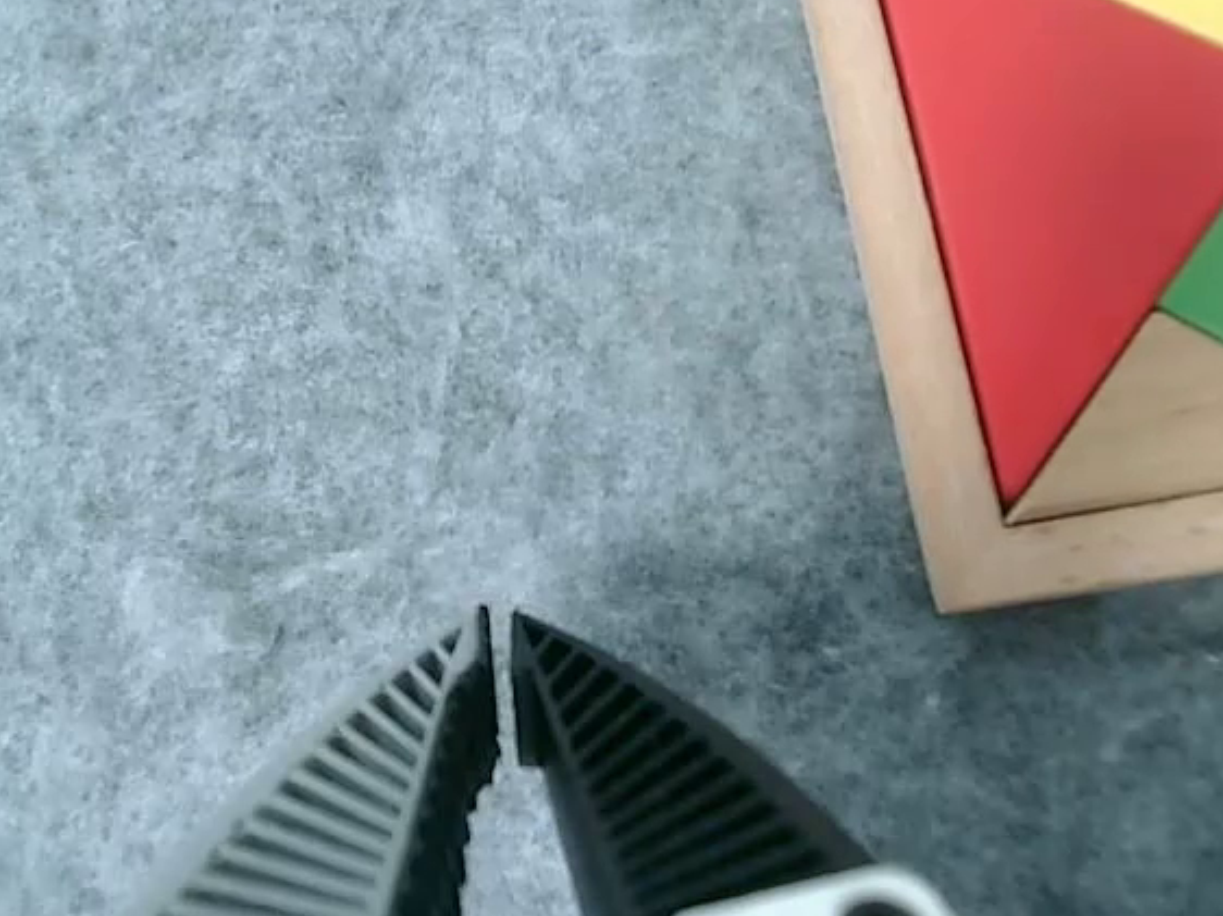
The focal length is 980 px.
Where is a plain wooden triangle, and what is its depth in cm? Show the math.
Position in the image: (1189, 416)
Opposite edges: (1133, 342), (1160, 499)
Size in the image = √((1160 - 1133)² + (499 - 342)²) = 159 px
Actual size ≈ 2.0 cm
Distance = focal length × actual size / size in the image = 980 × 2.0 / 159 = 12.3 cm
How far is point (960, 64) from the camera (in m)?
0.137
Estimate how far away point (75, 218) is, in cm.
18.2
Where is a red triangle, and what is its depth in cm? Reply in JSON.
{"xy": [1086, 133], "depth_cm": 13.0}
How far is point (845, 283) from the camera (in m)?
0.143
